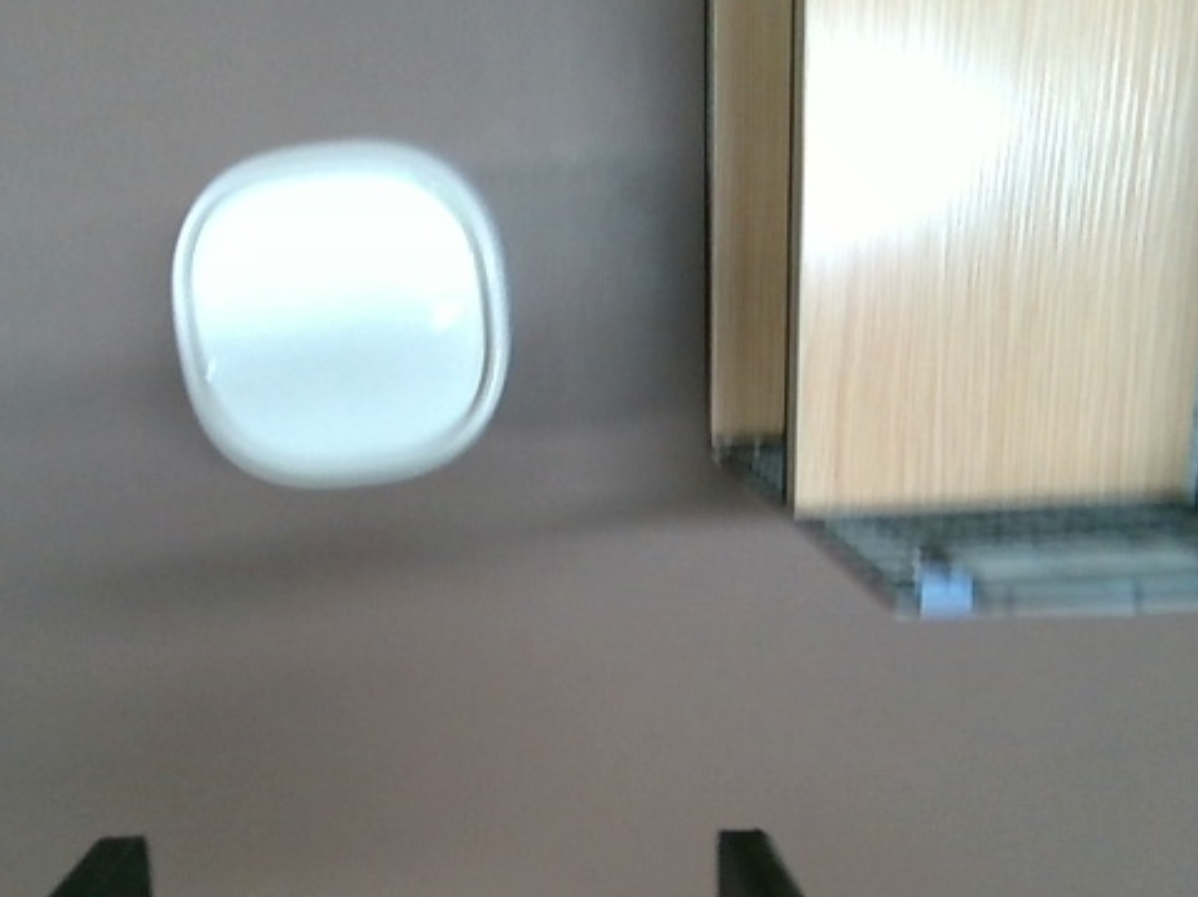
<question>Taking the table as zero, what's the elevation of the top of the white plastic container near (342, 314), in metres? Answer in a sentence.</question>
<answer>Its top is 0.13 m up.</answer>
